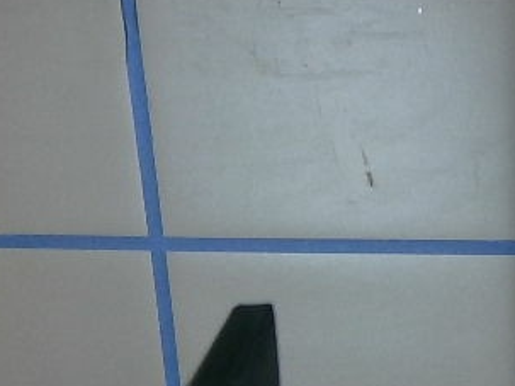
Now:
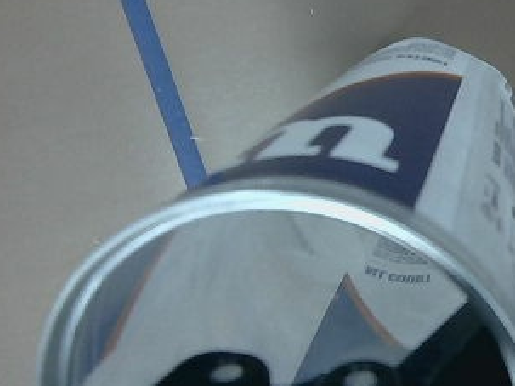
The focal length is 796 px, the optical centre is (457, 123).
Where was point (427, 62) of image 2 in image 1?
out of view
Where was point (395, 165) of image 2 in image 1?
out of view
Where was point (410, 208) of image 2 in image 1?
out of view
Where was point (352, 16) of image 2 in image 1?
out of view
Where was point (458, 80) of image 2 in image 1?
out of view
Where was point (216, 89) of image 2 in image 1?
out of view
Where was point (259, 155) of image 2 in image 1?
out of view
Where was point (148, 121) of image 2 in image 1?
out of view
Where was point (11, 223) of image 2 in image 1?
out of view
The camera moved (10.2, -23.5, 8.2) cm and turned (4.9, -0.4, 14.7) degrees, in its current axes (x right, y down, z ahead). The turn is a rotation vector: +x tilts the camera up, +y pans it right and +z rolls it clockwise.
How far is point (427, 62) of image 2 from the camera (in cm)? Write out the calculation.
In image 1: out of view, so can't triangulate
Depth ≈ 26.7 cm
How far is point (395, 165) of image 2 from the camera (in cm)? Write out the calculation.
In image 1: out of view, so can't triangulate
Depth ≈ 15.5 cm
